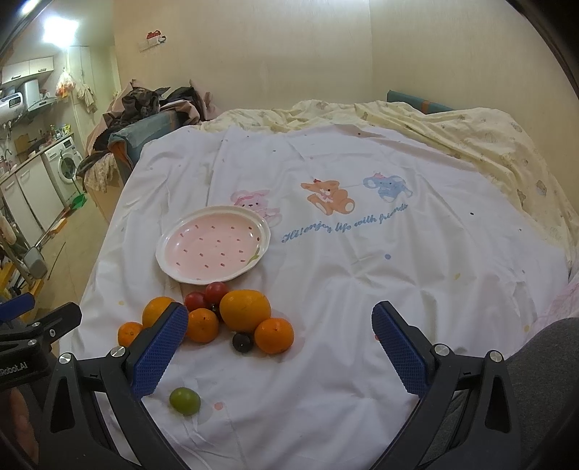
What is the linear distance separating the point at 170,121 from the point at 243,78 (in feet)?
2.77

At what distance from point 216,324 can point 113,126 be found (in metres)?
0.97

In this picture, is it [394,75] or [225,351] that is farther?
[394,75]

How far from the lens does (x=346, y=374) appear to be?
19.7 cm

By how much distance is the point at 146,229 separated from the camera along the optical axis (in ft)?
1.32

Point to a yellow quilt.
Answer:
[489,144]

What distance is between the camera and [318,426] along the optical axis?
6.11 inches

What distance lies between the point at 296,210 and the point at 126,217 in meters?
0.37

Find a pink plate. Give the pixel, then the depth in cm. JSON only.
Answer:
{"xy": [167, 250], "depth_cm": 35.4}

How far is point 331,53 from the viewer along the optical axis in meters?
1.24

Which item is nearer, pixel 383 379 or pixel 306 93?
pixel 383 379

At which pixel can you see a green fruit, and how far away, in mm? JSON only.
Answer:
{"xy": [185, 399], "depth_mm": 164}

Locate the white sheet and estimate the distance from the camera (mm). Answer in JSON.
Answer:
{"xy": [362, 289], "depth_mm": 293}

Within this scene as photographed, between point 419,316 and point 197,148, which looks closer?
point 419,316

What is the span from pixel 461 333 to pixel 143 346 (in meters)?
0.31

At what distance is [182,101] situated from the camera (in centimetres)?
86.0

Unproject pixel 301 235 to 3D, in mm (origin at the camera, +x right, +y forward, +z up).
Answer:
(35, 379, 10)

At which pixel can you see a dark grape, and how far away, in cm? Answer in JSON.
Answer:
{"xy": [242, 342], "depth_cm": 23.3}

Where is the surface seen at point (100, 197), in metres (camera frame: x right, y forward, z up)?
(-0.821, 0.758, 0.196)

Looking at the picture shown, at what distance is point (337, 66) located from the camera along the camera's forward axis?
1314mm

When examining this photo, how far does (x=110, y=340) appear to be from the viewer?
215 millimetres

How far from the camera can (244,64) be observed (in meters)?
1.23
